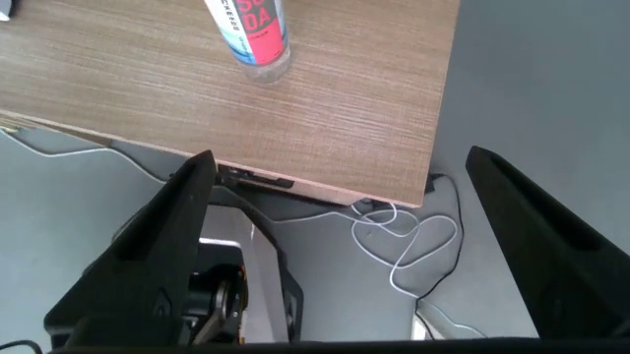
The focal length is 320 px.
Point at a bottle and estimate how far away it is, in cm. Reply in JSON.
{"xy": [248, 19], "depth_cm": 24.1}
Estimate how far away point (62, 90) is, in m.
0.361
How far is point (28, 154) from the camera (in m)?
1.102
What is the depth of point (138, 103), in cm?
35.9
